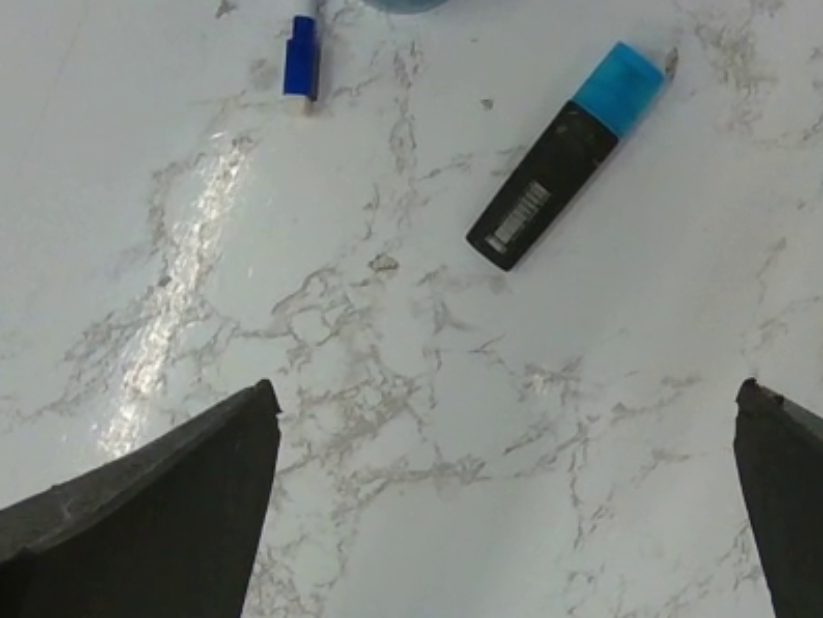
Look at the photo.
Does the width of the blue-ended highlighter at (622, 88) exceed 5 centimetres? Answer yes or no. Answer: no
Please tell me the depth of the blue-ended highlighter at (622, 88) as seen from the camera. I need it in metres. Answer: 0.333 metres
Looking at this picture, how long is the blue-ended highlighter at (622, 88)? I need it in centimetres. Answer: 10.4 centimetres
